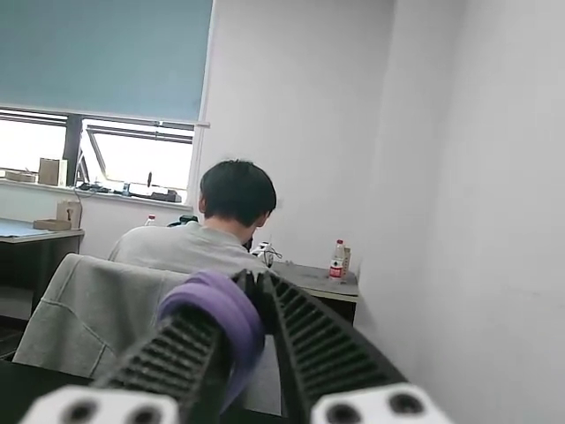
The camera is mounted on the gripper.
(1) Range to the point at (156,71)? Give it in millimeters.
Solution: Roughly 2325 millimeters from the viewpoint.
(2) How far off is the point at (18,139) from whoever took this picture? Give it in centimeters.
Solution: Estimated at 247.5 centimeters.
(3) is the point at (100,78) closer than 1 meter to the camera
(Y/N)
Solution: N
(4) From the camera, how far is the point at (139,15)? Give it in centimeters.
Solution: 233.0 centimeters from the camera.
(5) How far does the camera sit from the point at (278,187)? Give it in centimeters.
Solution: It's 220.3 centimeters away.
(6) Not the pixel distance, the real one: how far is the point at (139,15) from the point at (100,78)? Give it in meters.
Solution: Around 0.432 meters, point to point.
